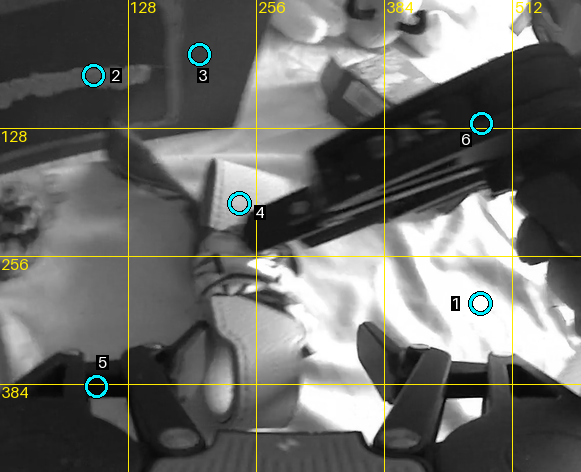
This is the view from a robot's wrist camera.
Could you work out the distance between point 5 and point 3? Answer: About 16.9 cm.
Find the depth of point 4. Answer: About 17.8 cm.
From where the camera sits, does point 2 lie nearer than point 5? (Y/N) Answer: N.
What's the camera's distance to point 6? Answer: About 8.1 cm.
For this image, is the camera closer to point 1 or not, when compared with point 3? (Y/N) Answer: N.
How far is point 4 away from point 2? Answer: About 10.2 cm.
